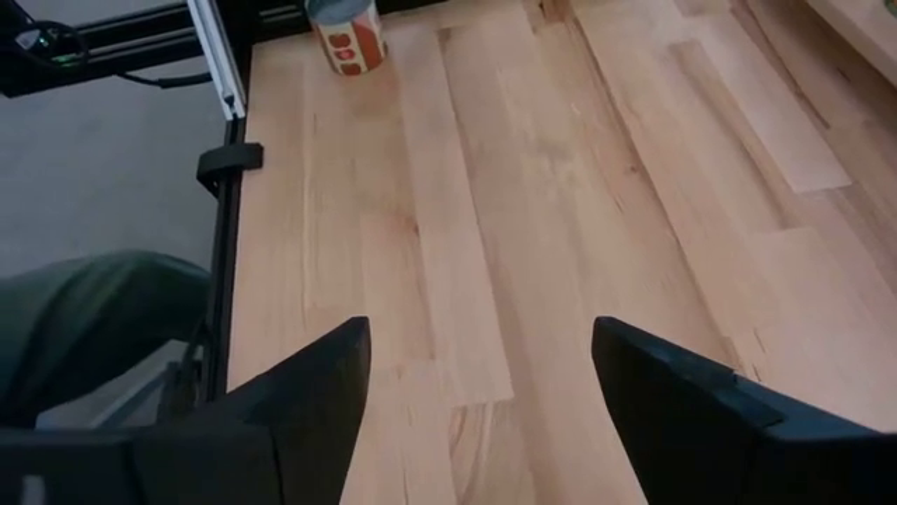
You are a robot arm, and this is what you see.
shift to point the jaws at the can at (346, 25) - Left 10 cm / up 11 cm.
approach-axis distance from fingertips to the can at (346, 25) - 36 cm.
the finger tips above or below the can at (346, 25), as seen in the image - Below.
